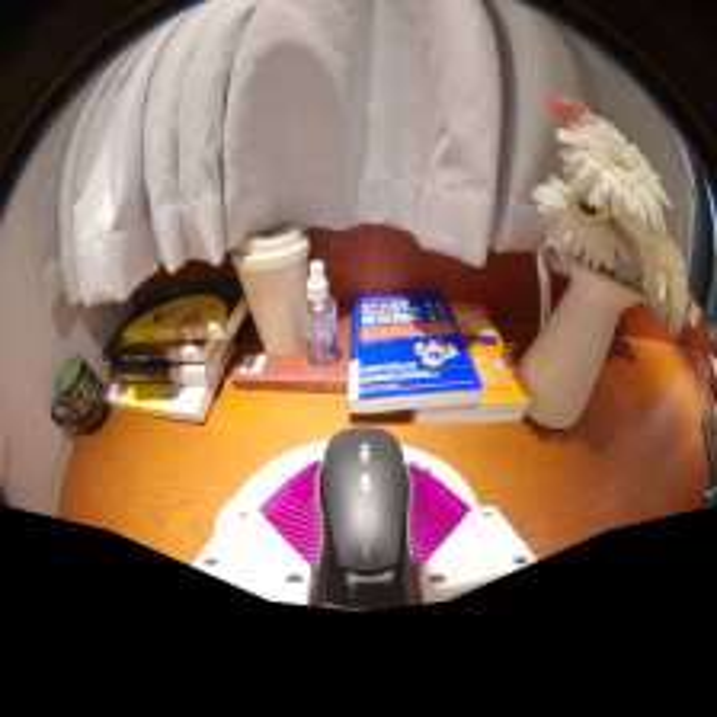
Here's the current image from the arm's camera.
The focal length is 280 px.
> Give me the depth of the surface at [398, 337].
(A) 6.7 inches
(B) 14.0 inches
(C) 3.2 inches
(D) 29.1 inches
B
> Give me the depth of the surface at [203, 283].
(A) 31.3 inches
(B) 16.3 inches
B
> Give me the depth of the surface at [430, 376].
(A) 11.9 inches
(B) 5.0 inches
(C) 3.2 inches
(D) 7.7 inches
A
